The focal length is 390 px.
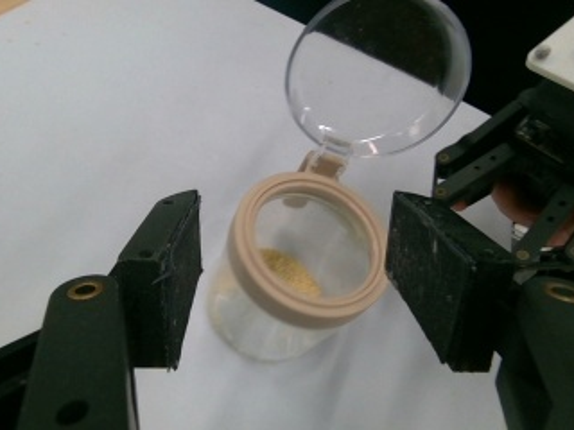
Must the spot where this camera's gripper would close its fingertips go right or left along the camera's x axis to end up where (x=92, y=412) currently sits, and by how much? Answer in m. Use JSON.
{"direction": "left", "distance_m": 0.025}

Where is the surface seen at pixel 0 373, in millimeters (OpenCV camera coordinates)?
(-47, 26, 60)

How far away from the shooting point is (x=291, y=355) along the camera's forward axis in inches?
9.77

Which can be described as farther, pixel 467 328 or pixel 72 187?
pixel 72 187

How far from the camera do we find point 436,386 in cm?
26.8

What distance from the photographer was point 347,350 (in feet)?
0.860

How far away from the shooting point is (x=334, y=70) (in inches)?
7.15

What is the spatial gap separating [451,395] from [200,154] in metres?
0.251

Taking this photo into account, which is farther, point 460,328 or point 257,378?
point 257,378

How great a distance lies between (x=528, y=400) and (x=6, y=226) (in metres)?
0.278

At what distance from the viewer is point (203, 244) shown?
0.271 metres

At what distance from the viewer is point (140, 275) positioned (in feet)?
0.231

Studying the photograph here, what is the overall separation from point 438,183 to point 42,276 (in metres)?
0.248

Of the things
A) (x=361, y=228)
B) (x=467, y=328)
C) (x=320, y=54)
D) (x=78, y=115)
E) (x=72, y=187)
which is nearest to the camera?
(x=467, y=328)

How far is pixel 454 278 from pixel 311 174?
5.43 inches

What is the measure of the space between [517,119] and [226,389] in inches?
9.00

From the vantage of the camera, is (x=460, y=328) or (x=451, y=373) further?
(x=451, y=373)

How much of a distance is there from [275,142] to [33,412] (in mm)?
313

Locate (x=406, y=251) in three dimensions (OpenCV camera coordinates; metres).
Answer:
(0.029, 0.009, 0.098)

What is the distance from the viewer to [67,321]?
0.059 meters

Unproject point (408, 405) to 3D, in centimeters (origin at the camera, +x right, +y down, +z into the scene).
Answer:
(7.7, 12.3, 25.5)

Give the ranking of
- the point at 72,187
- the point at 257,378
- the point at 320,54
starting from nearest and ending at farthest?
the point at 320,54, the point at 257,378, the point at 72,187

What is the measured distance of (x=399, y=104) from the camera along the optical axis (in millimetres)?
191

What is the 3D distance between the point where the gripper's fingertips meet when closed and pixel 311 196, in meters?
0.101

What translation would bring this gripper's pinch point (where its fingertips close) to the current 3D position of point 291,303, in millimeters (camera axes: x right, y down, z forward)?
(1, 36, 54)

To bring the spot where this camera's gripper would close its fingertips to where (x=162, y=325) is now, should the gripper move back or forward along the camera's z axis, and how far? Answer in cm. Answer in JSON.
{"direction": "back", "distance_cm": 3.9}

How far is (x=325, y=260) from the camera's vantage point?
295 mm
